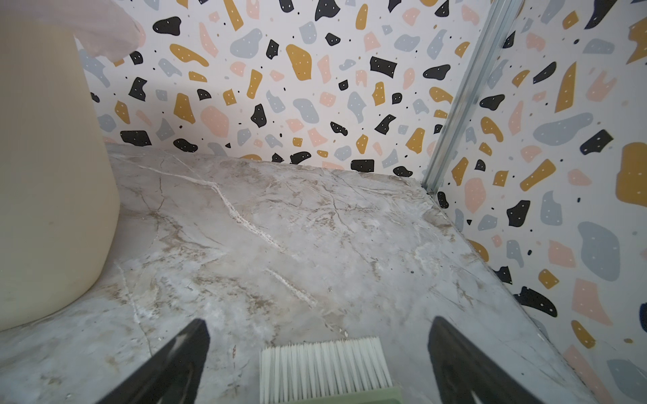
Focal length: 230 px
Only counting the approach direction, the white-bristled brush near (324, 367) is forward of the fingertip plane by 1.9 in.
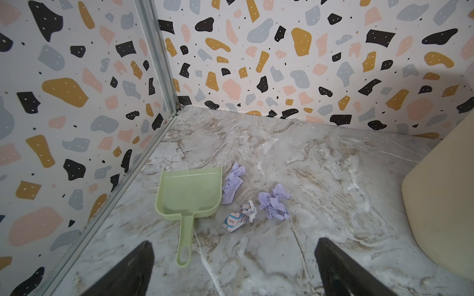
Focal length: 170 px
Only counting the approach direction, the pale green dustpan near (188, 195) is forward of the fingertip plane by 8.0 in.
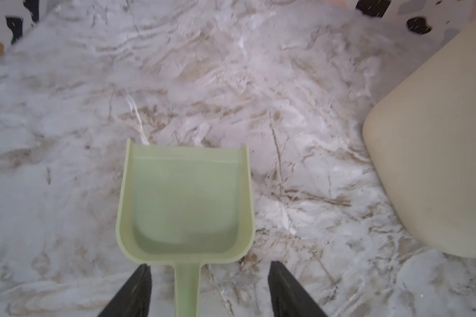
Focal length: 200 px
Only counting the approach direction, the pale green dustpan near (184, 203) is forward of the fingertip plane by 4.0 in.
